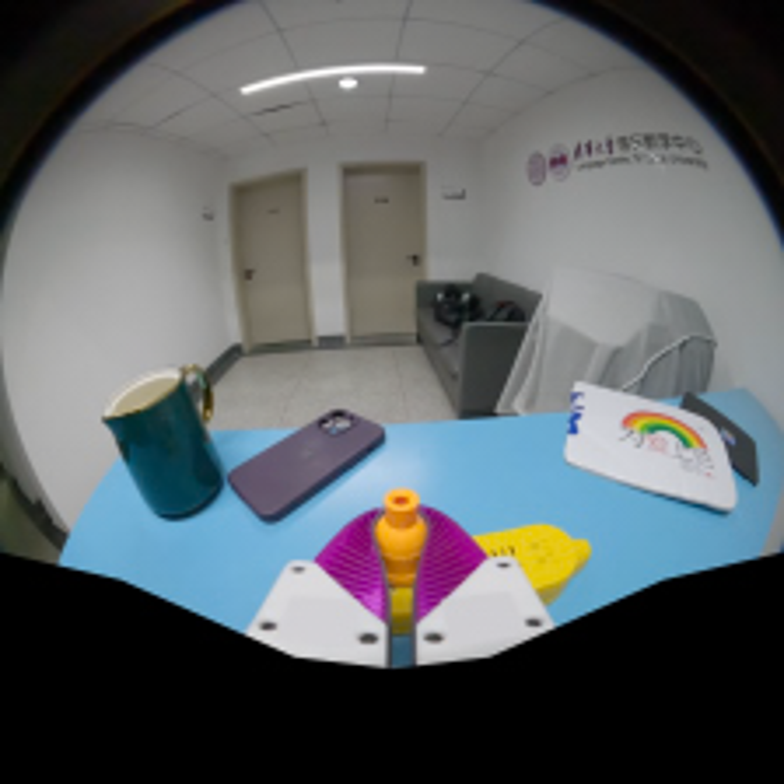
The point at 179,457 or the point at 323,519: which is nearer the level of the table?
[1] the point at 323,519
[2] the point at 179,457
1
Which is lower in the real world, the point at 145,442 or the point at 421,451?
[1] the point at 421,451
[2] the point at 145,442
1
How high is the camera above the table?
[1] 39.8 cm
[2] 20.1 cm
2
